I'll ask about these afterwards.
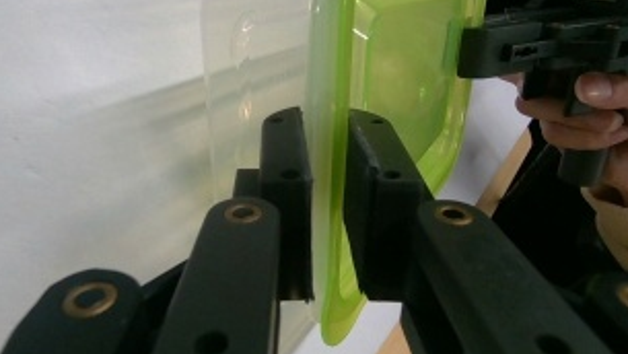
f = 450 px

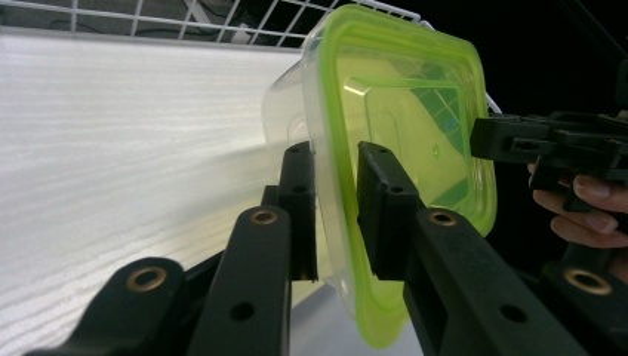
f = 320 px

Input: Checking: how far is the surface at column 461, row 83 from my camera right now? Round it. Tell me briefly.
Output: That's 21 cm.
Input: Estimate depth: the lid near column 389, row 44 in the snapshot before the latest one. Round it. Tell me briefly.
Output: It's about 18 cm away.
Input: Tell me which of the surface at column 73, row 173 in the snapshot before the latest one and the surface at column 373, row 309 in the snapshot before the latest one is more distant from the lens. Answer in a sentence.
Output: The surface at column 373, row 309 in the snapshot before the latest one is more distant.
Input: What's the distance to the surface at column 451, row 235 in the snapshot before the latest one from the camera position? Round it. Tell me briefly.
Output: I'd estimate 7 cm.
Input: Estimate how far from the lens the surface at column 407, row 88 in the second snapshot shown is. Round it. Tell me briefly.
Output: Roughly 19 cm from the viewpoint.
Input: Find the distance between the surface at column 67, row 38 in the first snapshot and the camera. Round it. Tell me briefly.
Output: 14 cm from the camera.
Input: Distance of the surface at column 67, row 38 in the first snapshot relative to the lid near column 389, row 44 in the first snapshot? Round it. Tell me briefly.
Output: ~12 cm
